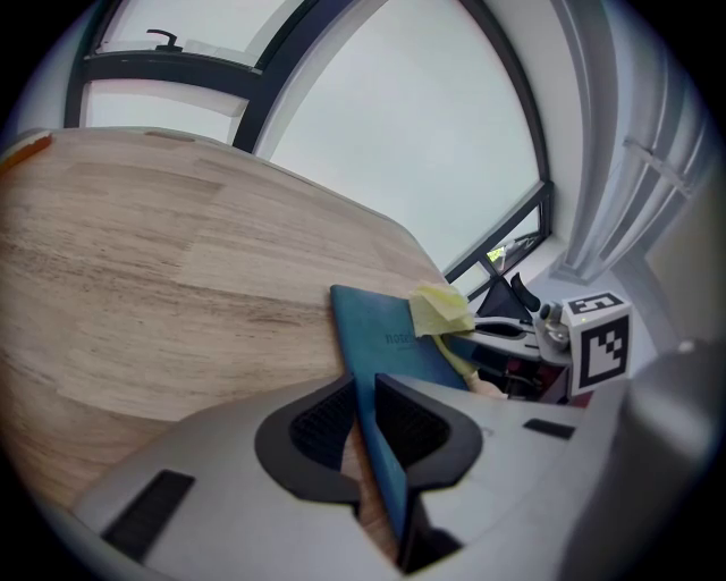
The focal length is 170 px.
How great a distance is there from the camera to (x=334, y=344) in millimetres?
122

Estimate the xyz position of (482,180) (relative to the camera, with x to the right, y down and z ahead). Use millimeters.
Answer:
(756, -686, 833)

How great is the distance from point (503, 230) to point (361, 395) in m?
1.667

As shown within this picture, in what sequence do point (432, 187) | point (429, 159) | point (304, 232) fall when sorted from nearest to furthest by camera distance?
point (304, 232), point (429, 159), point (432, 187)

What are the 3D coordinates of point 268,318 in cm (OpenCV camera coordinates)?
(-6.1, 1.8, 10.4)

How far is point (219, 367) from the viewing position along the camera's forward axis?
0.069 meters

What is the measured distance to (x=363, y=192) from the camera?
30.45 inches

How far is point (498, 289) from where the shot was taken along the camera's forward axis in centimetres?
110.4

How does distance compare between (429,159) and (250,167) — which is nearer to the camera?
(250,167)

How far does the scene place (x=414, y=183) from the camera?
0.788 m

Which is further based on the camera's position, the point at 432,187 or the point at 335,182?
the point at 432,187

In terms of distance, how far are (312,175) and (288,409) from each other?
2.721ft

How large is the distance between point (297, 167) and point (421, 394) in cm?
83.4

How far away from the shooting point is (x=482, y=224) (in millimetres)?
1132

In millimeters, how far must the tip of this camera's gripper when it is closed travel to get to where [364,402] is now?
27

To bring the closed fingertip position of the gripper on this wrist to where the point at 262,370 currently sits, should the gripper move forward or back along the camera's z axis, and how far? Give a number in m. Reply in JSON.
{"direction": "back", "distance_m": 0.027}

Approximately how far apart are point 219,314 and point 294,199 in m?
0.211

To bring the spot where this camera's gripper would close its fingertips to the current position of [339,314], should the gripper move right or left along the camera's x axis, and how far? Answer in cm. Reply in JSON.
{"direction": "left", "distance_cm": 2.5}

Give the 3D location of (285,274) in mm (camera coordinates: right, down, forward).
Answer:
(-64, -14, 135)

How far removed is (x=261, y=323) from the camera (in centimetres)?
9.9

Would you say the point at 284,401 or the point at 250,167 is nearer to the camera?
the point at 284,401

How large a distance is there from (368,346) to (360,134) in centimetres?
80.5

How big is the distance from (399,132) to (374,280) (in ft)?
2.542

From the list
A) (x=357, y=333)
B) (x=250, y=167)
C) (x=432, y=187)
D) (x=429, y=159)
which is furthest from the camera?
(x=432, y=187)

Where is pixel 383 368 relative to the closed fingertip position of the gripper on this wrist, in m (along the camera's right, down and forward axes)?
(0.009, 0.006, 0.013)

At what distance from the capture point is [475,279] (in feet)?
5.552

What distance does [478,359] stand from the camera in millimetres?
147
